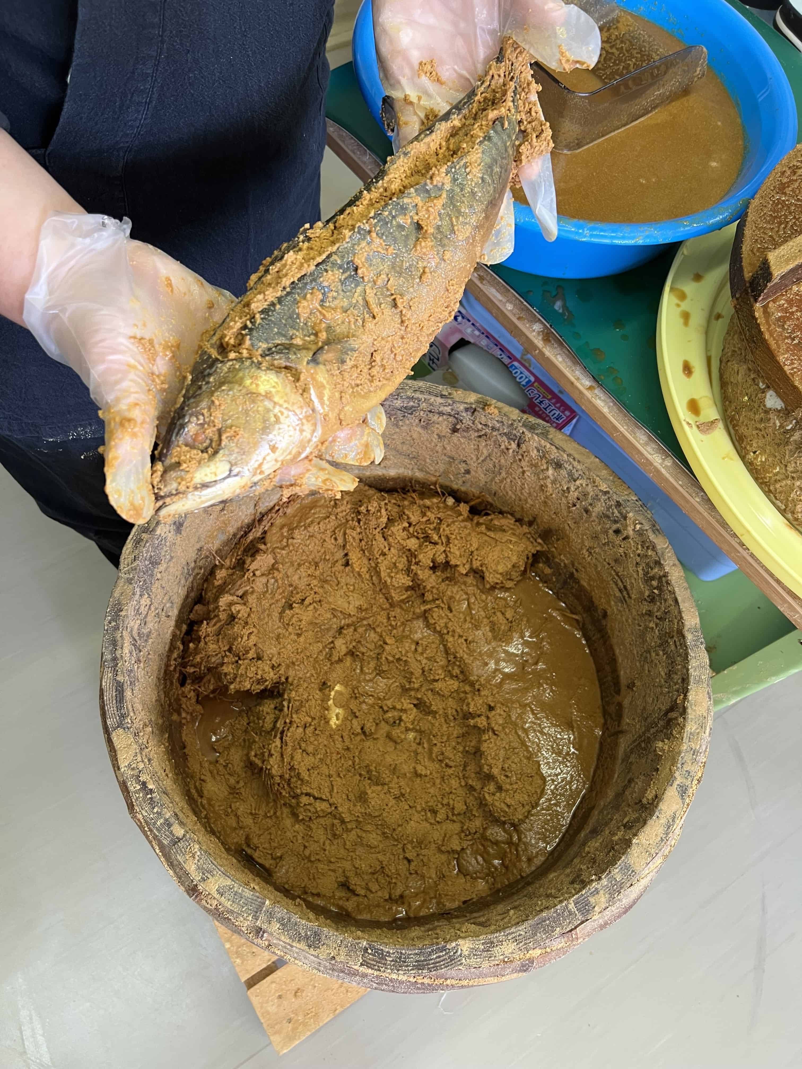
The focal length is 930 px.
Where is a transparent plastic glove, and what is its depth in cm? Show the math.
Position in the image: (120, 335)
Endpoints: (94, 215), (152, 512)
Span in pixels = sqrt((152 - 94)^2 + (512 - 215)^2) = 303 px
Physical span: about 17.5 cm
Distance from the camera = focal length * physical span / span in pixels = 930 * 17.5 / 303 = 53.7 cm
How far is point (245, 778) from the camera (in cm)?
68.5
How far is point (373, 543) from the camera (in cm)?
75.2
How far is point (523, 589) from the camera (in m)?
0.779
